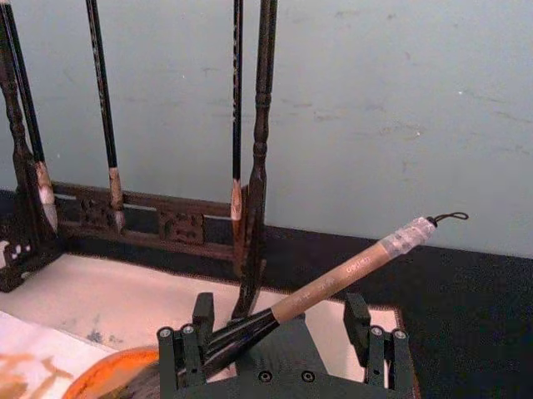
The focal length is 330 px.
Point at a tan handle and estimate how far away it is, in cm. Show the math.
Position in the image: (375, 257)
Opposite edges: (274, 316), (386, 250)
Size in the image = √((386 − 274)² + (316 − 250)²) = 130 px
Physical size ≈ 8.2 cm
Distance = focal length × physical size / size in the image = 330 × 8.2 / 130 = 20.8 cm
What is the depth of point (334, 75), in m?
0.409
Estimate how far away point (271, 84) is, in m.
0.262
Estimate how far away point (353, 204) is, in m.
0.469
